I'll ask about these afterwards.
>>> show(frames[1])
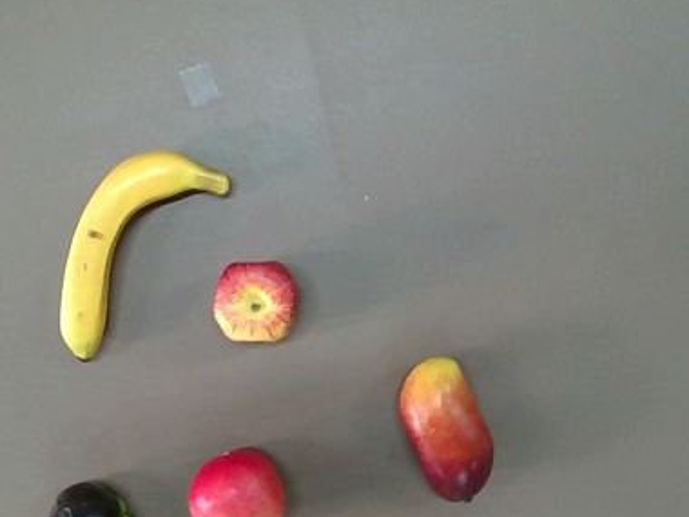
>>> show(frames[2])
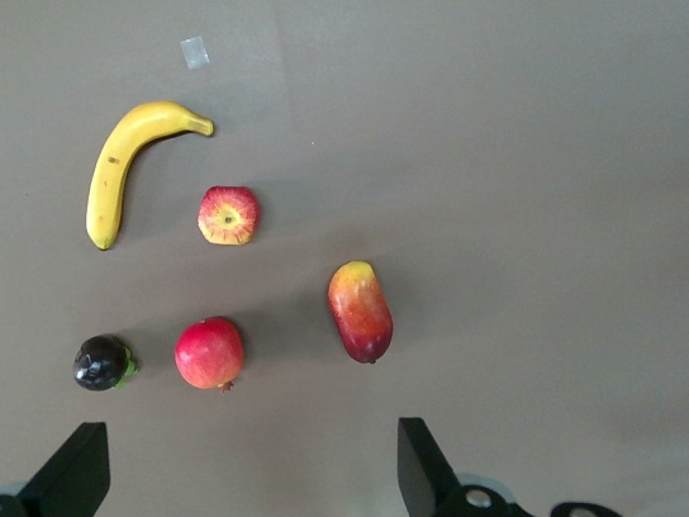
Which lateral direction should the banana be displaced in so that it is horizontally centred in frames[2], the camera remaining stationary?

right

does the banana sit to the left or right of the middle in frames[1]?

left

